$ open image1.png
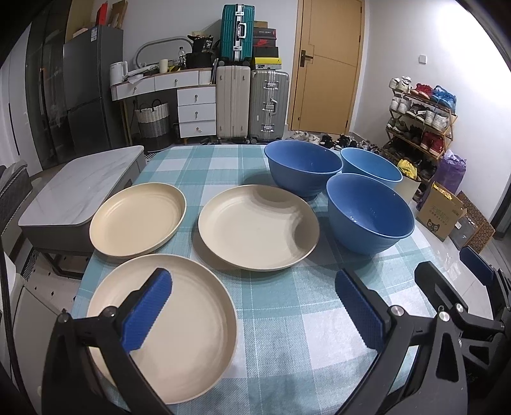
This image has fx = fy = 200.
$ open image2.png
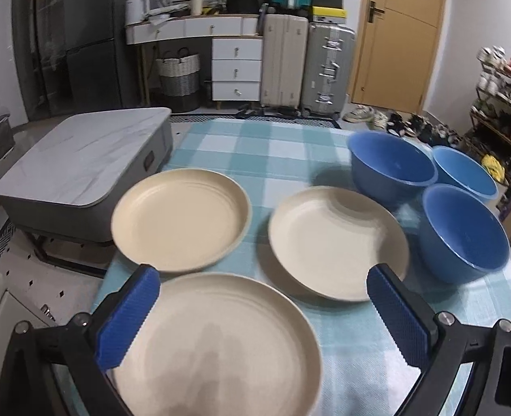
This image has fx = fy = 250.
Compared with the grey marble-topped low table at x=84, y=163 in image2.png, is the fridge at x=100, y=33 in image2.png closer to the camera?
No.
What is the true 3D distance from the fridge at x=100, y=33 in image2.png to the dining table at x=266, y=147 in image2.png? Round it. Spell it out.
One hundred seventy-five centimetres.
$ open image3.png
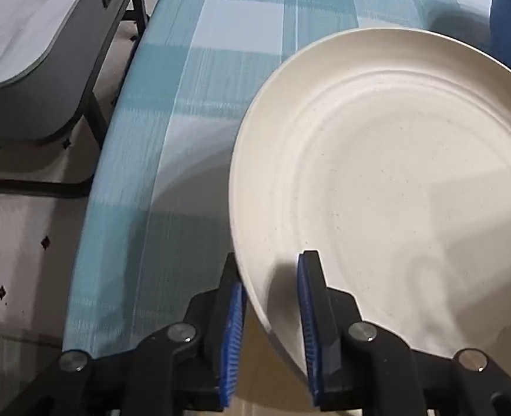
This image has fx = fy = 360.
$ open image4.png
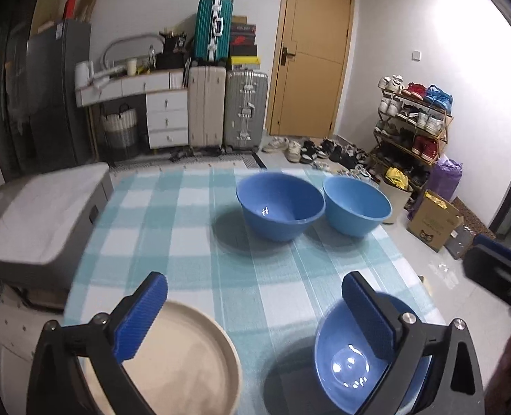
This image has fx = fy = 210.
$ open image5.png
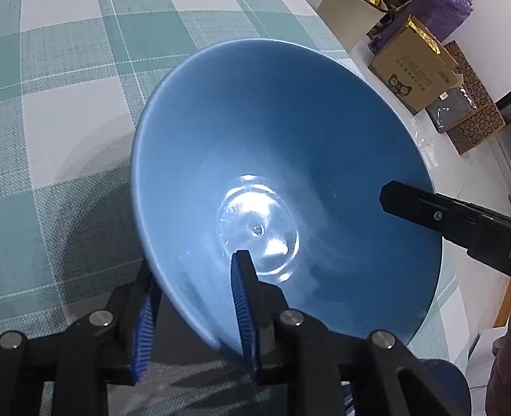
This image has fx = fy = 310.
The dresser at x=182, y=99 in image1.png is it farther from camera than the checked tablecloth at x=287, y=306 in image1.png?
Yes.
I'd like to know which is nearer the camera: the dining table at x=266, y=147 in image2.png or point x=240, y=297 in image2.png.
Point x=240, y=297 in image2.png.
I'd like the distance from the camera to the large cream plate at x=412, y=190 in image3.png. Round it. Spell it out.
Fifteen centimetres.
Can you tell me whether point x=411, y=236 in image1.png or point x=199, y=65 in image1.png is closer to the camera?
Point x=411, y=236 in image1.png.
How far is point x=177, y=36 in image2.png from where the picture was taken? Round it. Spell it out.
One hundred thirty-five centimetres.
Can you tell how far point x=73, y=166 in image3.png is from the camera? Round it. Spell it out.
Seventy centimetres.
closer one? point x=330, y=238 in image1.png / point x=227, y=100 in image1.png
Point x=330, y=238 in image1.png.
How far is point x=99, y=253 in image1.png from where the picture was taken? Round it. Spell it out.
Twenty-six centimetres.
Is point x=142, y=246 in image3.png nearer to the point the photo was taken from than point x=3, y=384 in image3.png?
Yes.
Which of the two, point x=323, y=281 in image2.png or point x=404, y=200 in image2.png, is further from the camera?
Point x=404, y=200 in image2.png.
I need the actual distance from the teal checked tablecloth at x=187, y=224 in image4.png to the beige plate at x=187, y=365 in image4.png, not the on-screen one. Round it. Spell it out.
Twenty-eight centimetres.
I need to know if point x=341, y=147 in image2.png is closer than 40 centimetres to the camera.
No.
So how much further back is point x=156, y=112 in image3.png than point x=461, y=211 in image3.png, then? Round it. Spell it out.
Nine centimetres.
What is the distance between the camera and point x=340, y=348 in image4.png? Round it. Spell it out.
Twenty-two centimetres.
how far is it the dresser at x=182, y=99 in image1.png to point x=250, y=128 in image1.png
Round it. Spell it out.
Seventy centimetres.
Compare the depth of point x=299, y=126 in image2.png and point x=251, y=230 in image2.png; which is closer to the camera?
Point x=251, y=230 in image2.png.
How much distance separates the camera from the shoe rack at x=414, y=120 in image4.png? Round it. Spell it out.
One hundred seventeen centimetres.
